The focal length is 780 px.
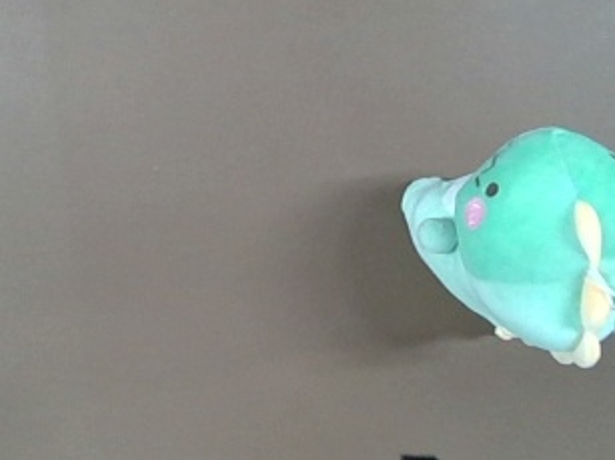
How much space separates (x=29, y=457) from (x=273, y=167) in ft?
0.982

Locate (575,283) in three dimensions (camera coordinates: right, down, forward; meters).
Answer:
(0.137, 0.027, 0.415)

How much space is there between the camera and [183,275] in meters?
0.588

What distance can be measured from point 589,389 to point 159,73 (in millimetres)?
409

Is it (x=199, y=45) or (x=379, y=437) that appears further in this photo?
(x=379, y=437)

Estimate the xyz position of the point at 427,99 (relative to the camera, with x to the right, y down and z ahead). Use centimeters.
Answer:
(8.8, -9.8, 58.2)

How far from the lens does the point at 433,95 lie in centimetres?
58.2

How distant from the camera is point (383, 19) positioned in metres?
0.571

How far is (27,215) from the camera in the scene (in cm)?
57.1

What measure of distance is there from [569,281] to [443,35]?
236 mm

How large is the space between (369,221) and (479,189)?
0.153 metres

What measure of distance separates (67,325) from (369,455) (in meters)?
0.256

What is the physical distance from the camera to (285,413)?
0.611 metres

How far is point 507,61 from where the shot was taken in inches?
22.94

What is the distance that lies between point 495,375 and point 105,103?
36.4 centimetres

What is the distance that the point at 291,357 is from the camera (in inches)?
23.79

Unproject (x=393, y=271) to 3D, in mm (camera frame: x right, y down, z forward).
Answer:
(64, 31, 600)

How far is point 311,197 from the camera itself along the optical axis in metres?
0.586

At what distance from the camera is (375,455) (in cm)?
62.2

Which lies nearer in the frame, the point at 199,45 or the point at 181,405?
the point at 199,45

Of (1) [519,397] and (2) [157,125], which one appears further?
(1) [519,397]
